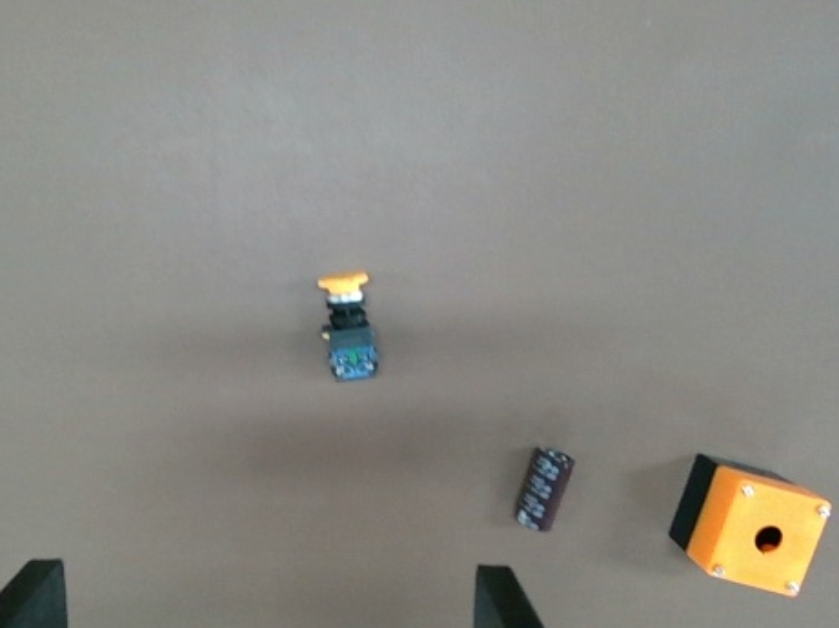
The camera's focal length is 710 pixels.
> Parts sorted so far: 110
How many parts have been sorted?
110 parts
> Should the TCP slide left or right to align with the orange-capped button located at (x=350, y=326)?
Right.
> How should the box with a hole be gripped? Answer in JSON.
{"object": "box with a hole", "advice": "grip it firmly by two opposite sides"}
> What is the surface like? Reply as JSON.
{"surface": "plain, flat", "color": "greyish brown"}
> how much further does the gripper need to advance to be level with the orange-capped button located at (x=350, y=326)
Approx. 37.5 centimeters.
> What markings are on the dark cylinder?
Pale, repeated printed markings
